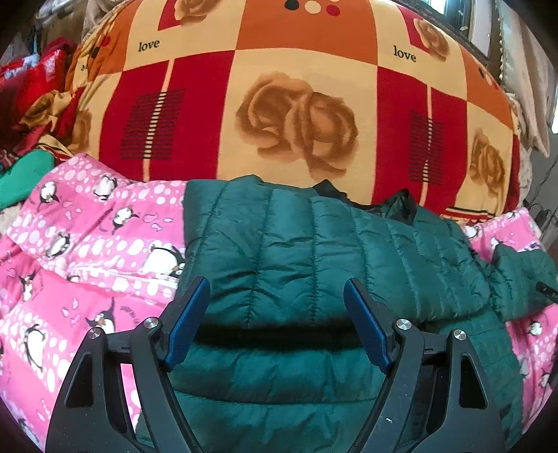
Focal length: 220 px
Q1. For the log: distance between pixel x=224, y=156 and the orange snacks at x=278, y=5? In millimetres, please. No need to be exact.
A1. I don't see any orange snacks in this image.

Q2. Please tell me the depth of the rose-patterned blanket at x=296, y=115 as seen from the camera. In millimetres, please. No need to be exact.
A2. 315 millimetres.

